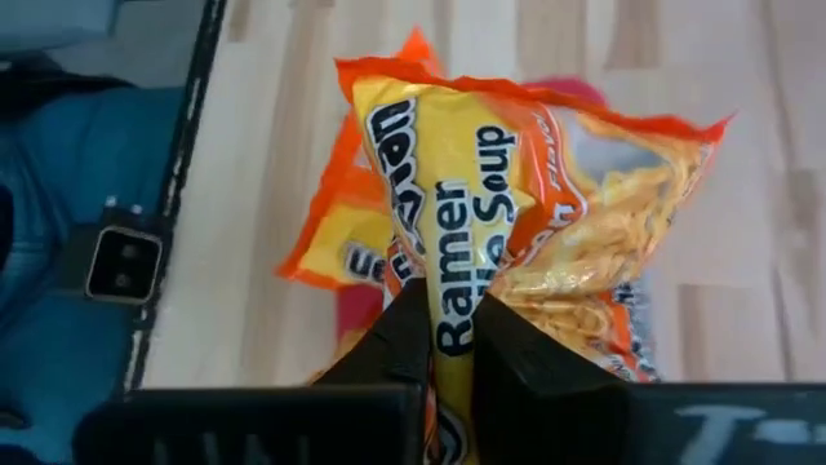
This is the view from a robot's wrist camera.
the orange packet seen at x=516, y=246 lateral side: right
